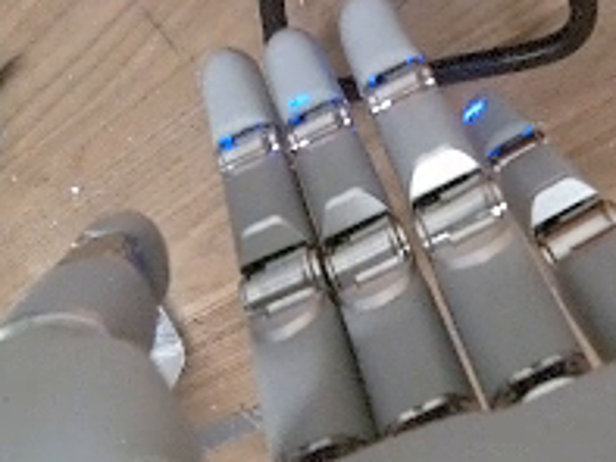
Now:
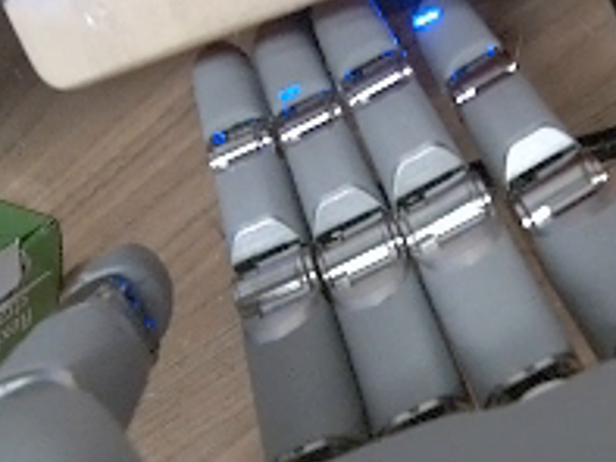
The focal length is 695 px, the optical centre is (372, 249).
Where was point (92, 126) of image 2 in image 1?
out of view
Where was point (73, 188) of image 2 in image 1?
out of view
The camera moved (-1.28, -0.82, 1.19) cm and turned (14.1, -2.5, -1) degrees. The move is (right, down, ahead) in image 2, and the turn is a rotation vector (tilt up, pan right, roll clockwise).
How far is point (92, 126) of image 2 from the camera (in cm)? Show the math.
In image 1: out of view, so can't triangulate
Depth by eye ≈ 27.5 cm
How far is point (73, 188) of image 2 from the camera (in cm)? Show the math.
In image 1: out of view, so can't triangulate
Depth by eye ≈ 28.8 cm
